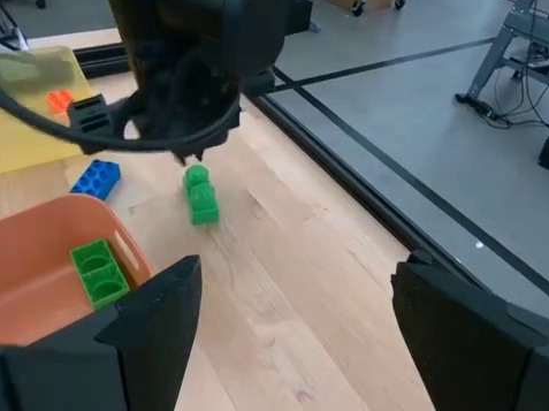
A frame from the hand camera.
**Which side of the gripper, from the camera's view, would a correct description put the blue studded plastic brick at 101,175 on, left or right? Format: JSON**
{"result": "left"}

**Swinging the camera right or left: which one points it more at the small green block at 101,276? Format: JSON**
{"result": "left"}

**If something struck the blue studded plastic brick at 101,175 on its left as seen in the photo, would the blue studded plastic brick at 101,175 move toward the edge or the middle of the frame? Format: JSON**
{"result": "the middle"}

